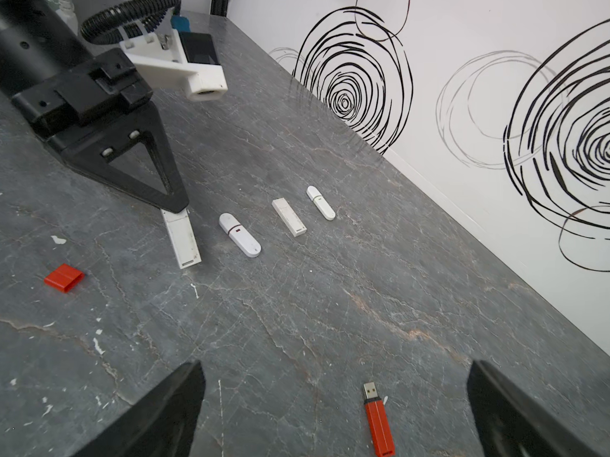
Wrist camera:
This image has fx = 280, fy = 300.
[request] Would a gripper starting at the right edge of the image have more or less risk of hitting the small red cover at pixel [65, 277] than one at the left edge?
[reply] less
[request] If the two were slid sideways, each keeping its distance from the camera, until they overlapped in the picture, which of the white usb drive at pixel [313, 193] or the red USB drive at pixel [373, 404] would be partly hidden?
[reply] the white usb drive
